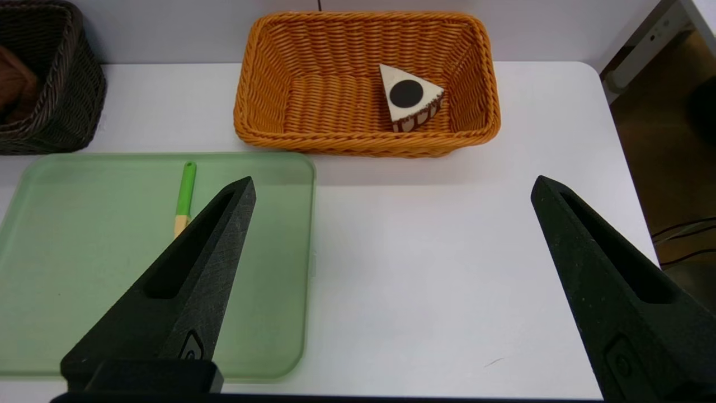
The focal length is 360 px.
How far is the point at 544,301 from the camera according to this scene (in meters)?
0.402

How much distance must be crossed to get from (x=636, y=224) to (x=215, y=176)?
530 mm

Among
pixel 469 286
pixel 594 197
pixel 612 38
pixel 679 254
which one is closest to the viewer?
pixel 469 286

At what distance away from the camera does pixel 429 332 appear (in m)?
0.391

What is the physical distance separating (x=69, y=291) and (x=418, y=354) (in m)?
0.401

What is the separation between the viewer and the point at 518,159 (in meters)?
0.477

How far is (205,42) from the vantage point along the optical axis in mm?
516

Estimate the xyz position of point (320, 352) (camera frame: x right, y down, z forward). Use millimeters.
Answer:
(-43, 158, 385)

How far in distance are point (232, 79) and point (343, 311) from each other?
0.377 metres

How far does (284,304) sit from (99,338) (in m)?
0.355

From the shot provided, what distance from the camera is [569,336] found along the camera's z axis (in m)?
0.386

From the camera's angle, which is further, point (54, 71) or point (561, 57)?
point (561, 57)

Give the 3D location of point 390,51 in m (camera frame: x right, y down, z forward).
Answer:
(0.040, -0.208, 0.496)

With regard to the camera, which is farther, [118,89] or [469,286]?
[118,89]

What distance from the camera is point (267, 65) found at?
18.48 inches

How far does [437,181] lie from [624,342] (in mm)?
399

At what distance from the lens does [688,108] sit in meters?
1.420

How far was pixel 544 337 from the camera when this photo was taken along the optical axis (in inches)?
15.22

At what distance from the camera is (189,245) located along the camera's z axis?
0.088 meters

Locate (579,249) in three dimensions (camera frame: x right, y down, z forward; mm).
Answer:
(55, 12, 91)

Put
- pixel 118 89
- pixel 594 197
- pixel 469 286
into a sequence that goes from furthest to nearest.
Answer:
1. pixel 118 89
2. pixel 594 197
3. pixel 469 286

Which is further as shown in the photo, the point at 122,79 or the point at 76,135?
the point at 122,79

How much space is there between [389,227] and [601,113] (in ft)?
1.142
